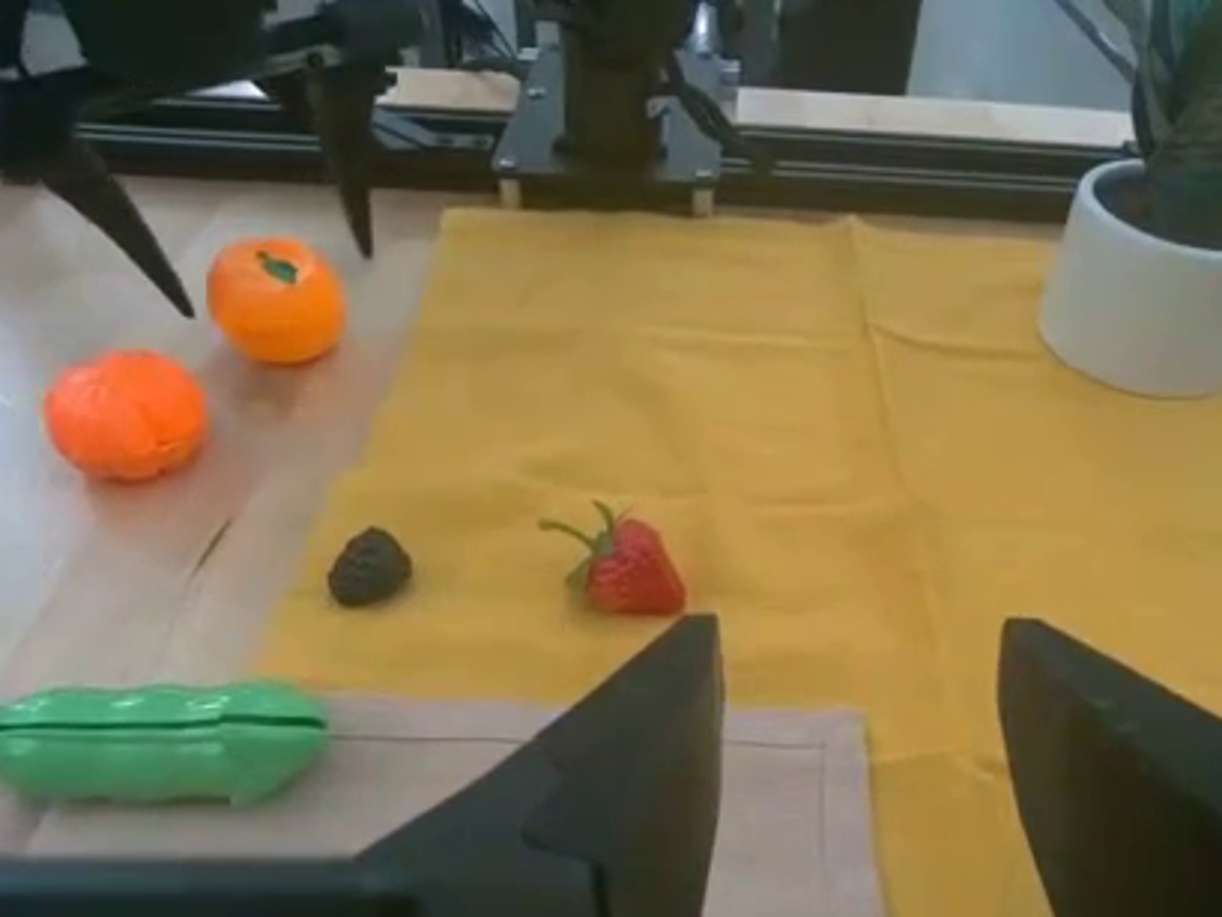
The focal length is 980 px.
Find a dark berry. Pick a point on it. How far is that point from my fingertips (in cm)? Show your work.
Where the fingertips would meet: pixel (843, 684), depth ≈ 10.9 cm
Dark berry: pixel (371, 569), depth ≈ 32.3 cm
Forward = object depth − fingertip depth = 32.3 − 10.9 = 21.4 cm
Right of the fingertips ≈ -13.6 cm
Down from the fingertips ≈ -0.2 cm
Distance = √(forward² + right² + down²) = √(21.4² + (-13.6)² + (-0.2)²) = 25.4 cm
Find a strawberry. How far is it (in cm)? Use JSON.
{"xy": [631, 569], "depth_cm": 32.1}
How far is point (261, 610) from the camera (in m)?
0.323
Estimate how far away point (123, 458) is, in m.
0.350
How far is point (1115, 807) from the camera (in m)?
0.078
